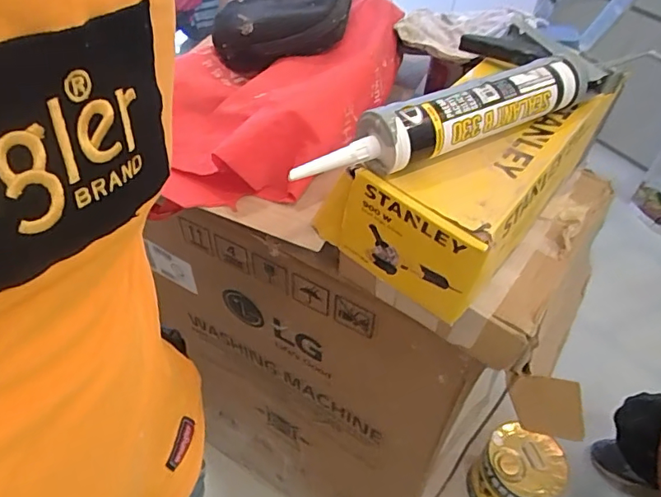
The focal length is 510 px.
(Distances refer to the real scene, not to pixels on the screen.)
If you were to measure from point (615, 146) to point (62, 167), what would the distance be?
2493 millimetres

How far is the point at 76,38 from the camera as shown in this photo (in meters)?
0.180

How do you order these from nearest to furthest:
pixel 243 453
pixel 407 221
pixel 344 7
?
pixel 407 221 < pixel 344 7 < pixel 243 453

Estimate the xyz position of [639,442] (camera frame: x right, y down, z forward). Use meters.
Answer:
(0.620, 0.387, 1.068)

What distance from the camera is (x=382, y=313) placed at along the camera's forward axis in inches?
23.47

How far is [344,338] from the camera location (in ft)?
2.257

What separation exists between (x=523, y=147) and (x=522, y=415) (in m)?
0.270

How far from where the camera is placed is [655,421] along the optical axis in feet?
3.430

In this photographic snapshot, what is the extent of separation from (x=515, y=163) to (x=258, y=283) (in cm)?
39.4

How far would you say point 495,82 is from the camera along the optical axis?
0.444 meters

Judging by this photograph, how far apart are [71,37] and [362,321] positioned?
1.652ft

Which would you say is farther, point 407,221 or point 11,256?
point 407,221

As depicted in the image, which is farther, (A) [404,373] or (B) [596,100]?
(A) [404,373]

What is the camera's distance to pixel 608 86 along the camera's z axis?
1.631 feet

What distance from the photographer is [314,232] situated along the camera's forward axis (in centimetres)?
52.1

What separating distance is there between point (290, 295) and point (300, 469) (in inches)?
24.63

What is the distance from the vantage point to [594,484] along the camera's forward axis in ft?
4.448

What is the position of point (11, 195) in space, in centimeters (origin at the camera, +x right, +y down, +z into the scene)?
(-11.5, -1.9, 18.1)

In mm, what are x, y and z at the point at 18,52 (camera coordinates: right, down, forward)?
(-104, -65, 167)

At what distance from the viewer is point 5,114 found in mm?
170

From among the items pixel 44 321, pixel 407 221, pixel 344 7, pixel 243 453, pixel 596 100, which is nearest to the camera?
pixel 44 321

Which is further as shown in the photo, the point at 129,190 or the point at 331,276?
the point at 331,276

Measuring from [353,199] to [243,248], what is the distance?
267mm
